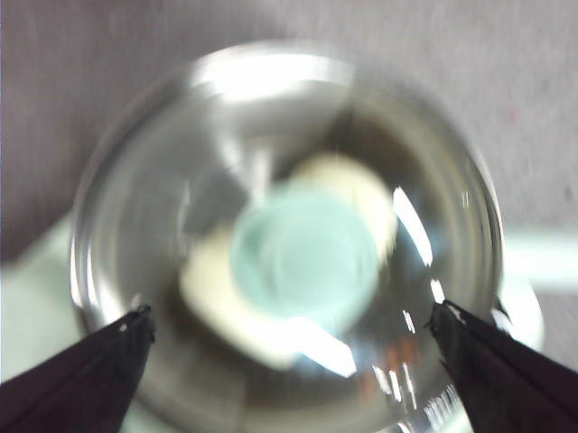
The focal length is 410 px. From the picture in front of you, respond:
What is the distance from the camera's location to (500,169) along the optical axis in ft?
1.040

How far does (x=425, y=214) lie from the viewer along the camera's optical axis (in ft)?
0.559

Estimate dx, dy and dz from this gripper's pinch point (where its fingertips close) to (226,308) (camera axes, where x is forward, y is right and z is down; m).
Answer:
(0.058, -0.032, 0.011)

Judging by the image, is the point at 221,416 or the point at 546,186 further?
the point at 546,186

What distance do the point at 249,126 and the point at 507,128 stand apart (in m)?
0.234

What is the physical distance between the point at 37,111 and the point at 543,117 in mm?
371

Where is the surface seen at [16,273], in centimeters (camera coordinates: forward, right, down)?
(19.9, -13.5, 2.7)

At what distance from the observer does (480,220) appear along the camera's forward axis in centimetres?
15.6

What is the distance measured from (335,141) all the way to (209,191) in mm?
62

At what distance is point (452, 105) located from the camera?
0.314 meters

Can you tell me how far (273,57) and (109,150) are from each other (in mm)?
71

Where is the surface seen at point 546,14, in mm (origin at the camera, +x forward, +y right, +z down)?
(324, 198, -160)

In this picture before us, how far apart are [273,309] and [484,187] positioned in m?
0.094

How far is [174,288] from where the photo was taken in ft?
0.587

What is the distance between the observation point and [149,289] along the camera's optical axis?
0.170 meters

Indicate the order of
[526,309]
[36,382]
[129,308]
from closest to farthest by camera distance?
[36,382]
[129,308]
[526,309]

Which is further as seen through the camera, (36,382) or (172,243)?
(172,243)

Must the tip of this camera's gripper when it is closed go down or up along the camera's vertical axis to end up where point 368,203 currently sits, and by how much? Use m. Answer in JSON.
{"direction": "up", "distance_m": 0.036}

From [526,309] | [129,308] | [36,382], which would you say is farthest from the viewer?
[526,309]

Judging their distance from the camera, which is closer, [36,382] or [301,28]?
[36,382]

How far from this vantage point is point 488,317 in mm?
156

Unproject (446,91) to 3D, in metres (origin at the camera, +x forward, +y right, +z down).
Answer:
(0.313, 0.115, -0.096)

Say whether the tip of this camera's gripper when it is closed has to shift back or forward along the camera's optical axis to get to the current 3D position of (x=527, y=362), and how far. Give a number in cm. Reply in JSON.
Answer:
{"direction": "back", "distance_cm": 3.9}

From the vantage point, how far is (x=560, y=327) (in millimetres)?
319

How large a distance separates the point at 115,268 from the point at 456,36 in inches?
11.61

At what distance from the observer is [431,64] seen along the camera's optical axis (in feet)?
1.026

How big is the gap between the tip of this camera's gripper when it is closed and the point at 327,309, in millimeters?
9
